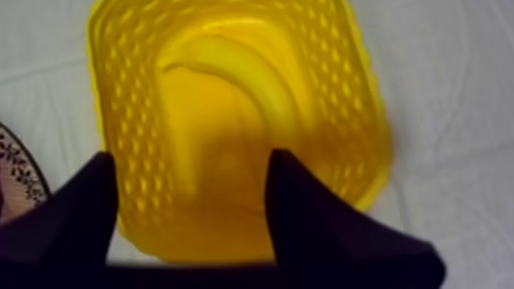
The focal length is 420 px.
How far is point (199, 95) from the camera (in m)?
0.372
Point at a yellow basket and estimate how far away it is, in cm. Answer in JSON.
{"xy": [234, 78], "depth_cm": 37.2}
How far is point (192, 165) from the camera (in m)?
0.356
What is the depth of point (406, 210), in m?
0.319
